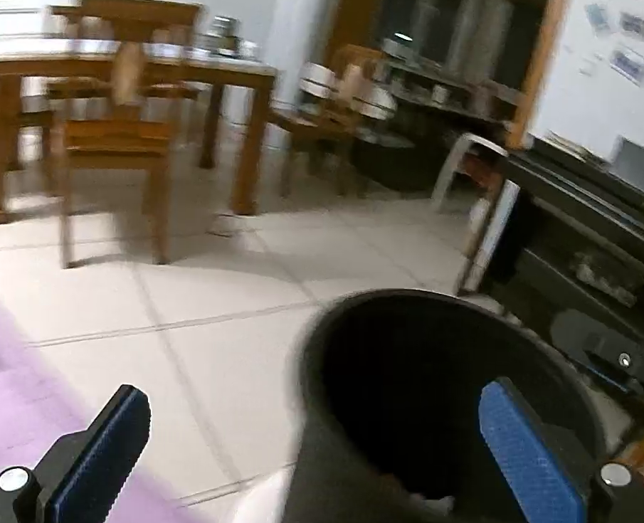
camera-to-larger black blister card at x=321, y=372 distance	No larger black blister card in this image.
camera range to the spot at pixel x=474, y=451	1.4 ft.
